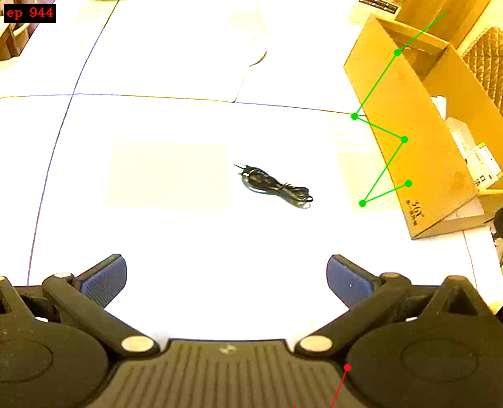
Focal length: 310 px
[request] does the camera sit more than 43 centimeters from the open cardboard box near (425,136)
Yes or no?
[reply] No
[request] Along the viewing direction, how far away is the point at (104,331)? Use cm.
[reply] ~6.4 centimeters
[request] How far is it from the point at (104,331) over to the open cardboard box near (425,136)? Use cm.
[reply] ~38.8 centimeters
